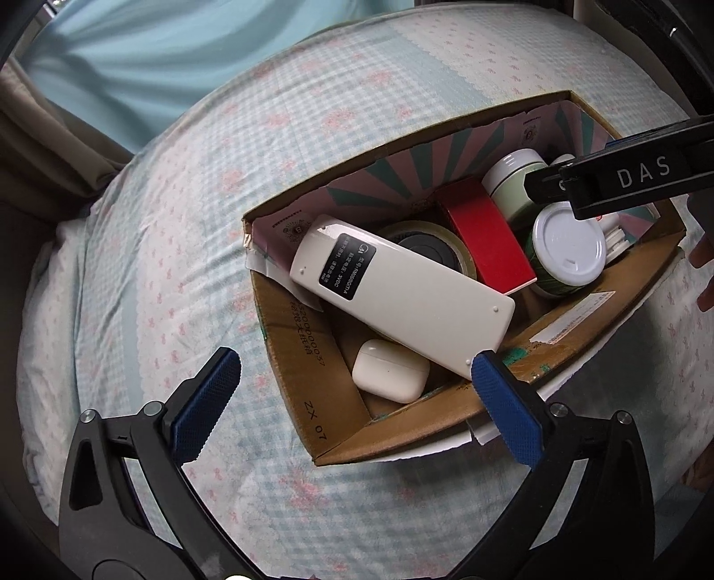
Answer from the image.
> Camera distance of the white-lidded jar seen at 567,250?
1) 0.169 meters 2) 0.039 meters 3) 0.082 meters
1
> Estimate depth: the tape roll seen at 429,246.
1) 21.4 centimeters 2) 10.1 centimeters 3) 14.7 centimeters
1
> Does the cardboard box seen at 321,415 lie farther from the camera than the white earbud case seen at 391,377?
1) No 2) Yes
1
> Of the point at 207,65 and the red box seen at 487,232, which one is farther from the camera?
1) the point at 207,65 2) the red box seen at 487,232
1
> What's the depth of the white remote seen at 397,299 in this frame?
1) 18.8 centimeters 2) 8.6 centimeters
1
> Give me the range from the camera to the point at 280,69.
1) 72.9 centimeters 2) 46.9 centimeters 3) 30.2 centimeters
2
